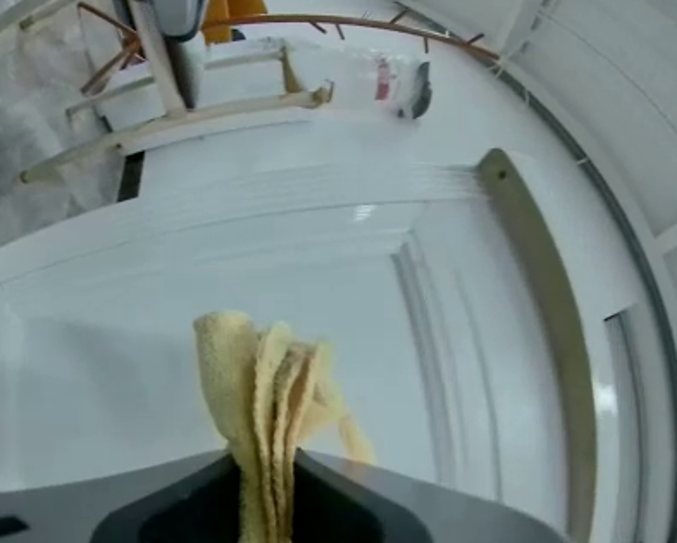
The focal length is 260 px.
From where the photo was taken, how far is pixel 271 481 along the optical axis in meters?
0.072

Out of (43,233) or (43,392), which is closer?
(43,392)

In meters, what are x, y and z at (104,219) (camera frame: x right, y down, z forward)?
(-0.207, -0.059, 0.180)

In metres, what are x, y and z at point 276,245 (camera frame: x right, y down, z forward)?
(-0.047, -0.021, 0.200)

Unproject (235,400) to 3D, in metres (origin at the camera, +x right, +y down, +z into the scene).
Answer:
(-0.039, 0.050, 0.086)

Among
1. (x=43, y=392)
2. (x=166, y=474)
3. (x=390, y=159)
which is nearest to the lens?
(x=166, y=474)

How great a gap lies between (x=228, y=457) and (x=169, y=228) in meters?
0.186

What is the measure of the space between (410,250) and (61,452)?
331 mm

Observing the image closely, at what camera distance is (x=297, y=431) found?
3.36 inches

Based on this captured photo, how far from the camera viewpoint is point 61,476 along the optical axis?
0.275 ft

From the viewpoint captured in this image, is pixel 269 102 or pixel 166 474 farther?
pixel 269 102

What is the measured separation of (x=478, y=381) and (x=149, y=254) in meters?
0.281

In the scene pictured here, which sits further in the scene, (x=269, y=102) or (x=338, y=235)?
(x=269, y=102)

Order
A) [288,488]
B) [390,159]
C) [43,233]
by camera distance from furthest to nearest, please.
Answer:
[390,159], [43,233], [288,488]

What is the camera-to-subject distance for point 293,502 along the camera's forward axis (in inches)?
2.84

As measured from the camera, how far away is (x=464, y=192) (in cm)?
27.2

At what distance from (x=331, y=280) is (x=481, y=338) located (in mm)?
131

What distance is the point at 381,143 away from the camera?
3.623 feet

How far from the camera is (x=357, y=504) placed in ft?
0.178

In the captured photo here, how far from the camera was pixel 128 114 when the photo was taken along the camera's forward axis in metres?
0.721

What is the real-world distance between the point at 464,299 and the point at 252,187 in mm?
202

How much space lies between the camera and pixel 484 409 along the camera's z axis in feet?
0.590

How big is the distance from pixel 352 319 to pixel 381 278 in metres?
0.043
